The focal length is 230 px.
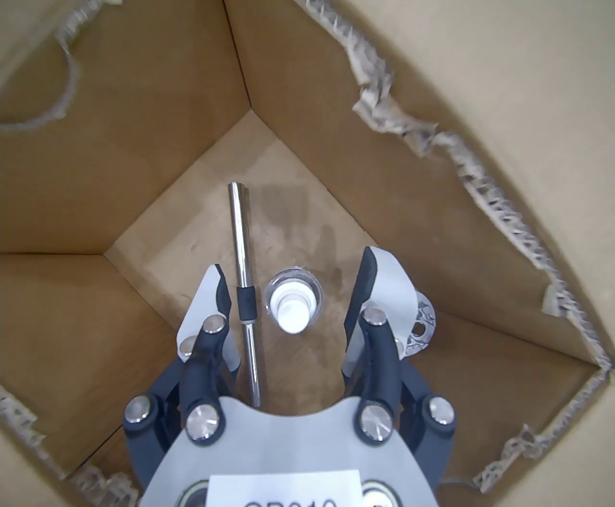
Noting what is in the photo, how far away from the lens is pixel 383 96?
3.98 inches

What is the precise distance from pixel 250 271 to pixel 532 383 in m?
0.217

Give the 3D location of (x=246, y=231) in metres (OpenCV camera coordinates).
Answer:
(-0.054, -0.018, 0.226)

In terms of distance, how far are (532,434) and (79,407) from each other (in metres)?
0.250

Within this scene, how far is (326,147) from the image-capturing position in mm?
178

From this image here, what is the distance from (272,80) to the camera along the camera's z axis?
16.4cm

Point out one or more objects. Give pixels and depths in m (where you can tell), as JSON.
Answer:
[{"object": "white cap", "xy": [293, 303]}, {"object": "long metal rod", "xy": [242, 259], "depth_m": 0.222}, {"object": "perforated metal disc", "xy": [422, 326]}, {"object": "box floor", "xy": [288, 211], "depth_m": 0.252}]

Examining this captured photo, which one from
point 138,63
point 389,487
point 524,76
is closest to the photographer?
point 389,487

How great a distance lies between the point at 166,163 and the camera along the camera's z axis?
212 mm

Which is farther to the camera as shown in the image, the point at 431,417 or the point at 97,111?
the point at 97,111

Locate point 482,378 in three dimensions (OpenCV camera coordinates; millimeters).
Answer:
(123, 87, 154)

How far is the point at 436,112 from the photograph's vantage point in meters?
0.097

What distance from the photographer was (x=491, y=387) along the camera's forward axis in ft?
0.473

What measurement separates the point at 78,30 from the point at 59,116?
0.048 m

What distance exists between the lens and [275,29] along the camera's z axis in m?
0.119

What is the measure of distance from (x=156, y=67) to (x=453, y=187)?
185mm

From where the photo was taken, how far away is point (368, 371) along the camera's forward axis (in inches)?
2.89

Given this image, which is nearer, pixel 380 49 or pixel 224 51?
pixel 380 49
